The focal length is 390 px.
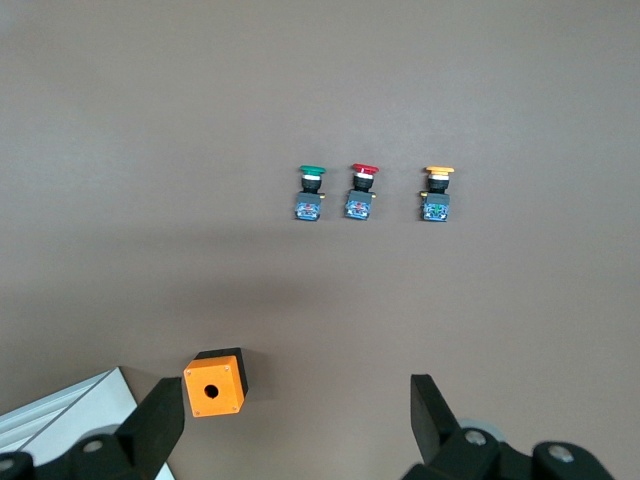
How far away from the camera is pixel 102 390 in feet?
1.90

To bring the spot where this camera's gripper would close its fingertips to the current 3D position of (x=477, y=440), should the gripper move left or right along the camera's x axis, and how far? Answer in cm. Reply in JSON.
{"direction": "right", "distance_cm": 5.2}

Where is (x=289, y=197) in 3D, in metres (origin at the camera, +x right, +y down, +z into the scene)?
(-0.050, -0.067, 0.586)

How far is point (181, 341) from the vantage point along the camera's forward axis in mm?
629

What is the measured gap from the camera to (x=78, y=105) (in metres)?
0.58

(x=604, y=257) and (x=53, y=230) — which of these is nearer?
(x=604, y=257)

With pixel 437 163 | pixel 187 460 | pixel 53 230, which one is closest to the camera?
pixel 437 163

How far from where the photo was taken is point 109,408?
582 mm

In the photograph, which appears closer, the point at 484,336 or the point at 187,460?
the point at 484,336

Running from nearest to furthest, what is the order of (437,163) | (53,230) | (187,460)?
(437,163)
(53,230)
(187,460)

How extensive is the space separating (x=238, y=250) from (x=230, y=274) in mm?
41

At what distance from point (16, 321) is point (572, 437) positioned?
933 mm

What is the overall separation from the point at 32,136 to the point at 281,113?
388 millimetres

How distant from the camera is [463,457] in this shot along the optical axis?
9.6 centimetres

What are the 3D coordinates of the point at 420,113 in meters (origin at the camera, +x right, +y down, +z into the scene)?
(0.142, -0.185, 0.557)

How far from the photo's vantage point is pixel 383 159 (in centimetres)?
57.0

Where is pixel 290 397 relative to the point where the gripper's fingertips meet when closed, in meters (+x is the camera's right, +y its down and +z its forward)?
(-0.042, 0.197, 0.471)

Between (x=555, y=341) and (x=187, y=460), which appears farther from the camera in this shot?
(x=187, y=460)

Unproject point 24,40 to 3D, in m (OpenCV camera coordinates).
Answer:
(-0.441, -0.298, 0.570)

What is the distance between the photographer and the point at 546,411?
24.28 inches

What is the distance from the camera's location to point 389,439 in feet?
2.09

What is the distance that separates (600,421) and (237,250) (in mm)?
640

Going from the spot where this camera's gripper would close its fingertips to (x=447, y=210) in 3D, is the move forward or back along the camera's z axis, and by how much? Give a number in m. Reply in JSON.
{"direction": "forward", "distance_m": 0.386}

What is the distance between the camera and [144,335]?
63.1 cm

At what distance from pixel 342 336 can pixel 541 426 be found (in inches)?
14.02

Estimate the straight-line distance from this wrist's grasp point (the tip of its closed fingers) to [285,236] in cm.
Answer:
43.9

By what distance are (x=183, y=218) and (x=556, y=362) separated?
626mm
